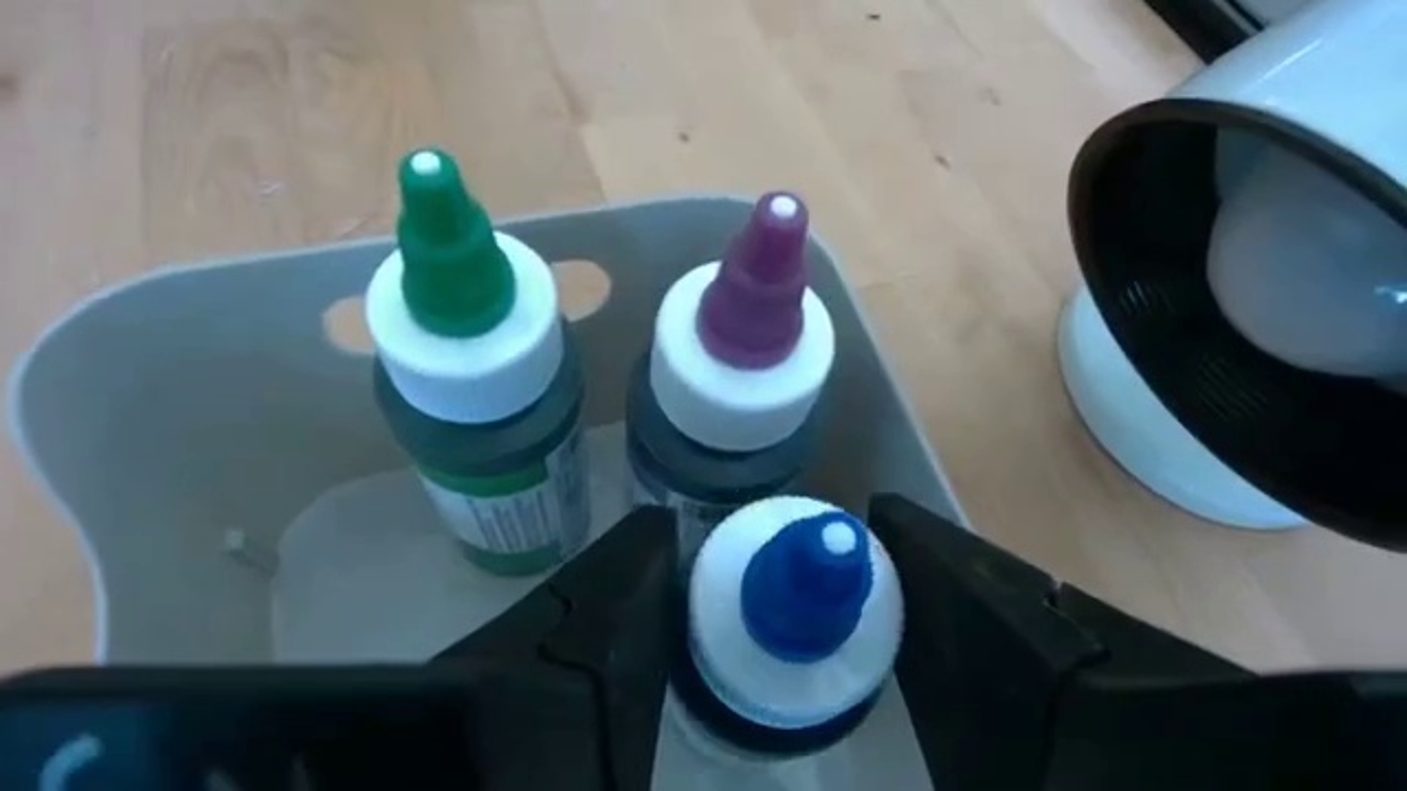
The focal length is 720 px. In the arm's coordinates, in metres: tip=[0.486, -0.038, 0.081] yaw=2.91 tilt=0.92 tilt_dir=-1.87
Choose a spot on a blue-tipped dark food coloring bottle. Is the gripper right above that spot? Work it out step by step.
Blue-tipped dark food coloring bottle: at (785, 605)
Going straight down, the gripper lands at: (717, 647)
Error right in the image ≈ -0.004 m
Error up in the image ≈ -0.021 m, ignoring height (the point only appears above the landing spot because of the viewpoint)
Image right, in the arm's axes = (cos(yaw), sin(yaw)) = (cos(2.91), sin(2.91)) = (-0.973, 0.230)
Image up, in the arm's axes = (-sin(yaw), cos(yaw)) = (-0.230, -0.973)
Move = error right * image right + error up * image up = -0.004 * (-0.973, 0.230) + (-0.021) * (-0.230, -0.973) = (0.009, 0.020) m
New position = tip + move = (0.486, -0.038) + (0.009, 0.020) = (0.495, -0.018) m
Length of the move = sqrt(0.009^2 + 0.020^2) = 0.022 m
Lined up (within 0.02 m)? 0.022 >= 0.02, so no
